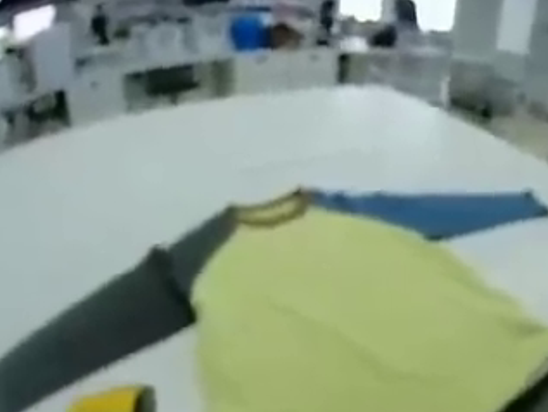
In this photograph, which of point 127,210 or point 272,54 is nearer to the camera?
point 127,210

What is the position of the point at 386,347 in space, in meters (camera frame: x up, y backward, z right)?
(-0.142, -0.339, 0.109)

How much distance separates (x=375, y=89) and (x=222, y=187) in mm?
934

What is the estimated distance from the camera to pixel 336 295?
41.0cm

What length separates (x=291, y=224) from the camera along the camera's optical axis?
543mm

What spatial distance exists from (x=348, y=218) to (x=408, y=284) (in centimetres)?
16.0

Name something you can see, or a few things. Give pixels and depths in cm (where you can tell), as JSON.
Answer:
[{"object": "shirt", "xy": [350, 324], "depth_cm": 37.0}, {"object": "large white table", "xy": [11, 239]}]

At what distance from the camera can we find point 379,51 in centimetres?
266.0

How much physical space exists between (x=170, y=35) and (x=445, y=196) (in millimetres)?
2265

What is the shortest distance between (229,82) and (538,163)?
2255 mm

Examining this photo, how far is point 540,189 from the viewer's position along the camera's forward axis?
2.056 ft

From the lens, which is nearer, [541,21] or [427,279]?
[427,279]

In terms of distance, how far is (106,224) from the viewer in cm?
57.2

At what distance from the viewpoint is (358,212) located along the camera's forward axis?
22.20 inches

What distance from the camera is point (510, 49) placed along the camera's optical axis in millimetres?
3482

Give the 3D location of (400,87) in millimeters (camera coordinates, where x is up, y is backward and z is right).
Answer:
(843, -2372, 840)

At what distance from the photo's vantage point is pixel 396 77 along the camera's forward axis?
7.785 feet

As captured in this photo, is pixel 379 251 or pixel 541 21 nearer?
pixel 379 251
